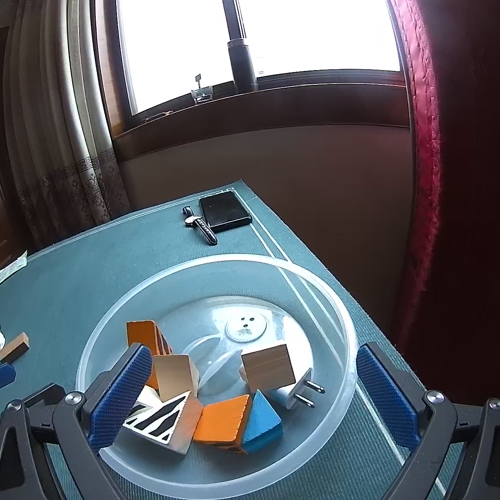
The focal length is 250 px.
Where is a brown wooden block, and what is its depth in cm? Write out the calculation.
Position in the image: (269, 368)
Endpoints: (246, 374), (291, 362)
Span in pixels = sqrt((291 - 246)**2 + (374 - 362)**2) = 47 px
Physical span ~ 2.9 cm
Depth = focal length * physical span / span in pixels = 250 * 2.9 / 47 = 15.4 cm
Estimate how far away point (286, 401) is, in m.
0.144
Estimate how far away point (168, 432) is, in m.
0.123
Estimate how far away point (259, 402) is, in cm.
13.4
